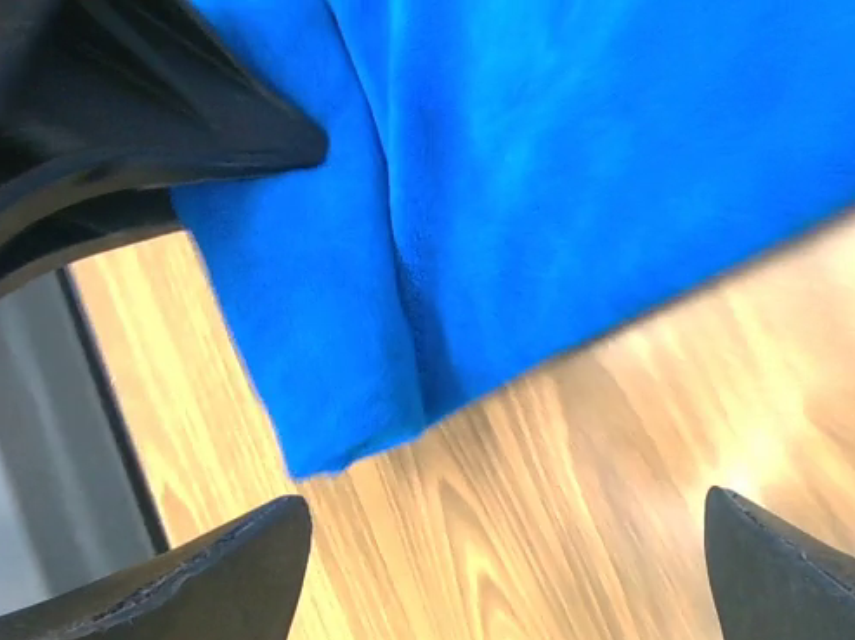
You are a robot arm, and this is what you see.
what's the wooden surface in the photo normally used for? it's normally used for putting things on or working on.
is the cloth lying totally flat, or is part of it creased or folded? it's creased, with a fold running down near its corner.
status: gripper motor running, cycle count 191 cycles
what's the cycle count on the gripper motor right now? it's at 191 cycles.
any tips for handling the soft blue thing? pinch it near the corner and lift gently
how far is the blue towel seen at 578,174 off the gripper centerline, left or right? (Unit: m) right 0.020 meters
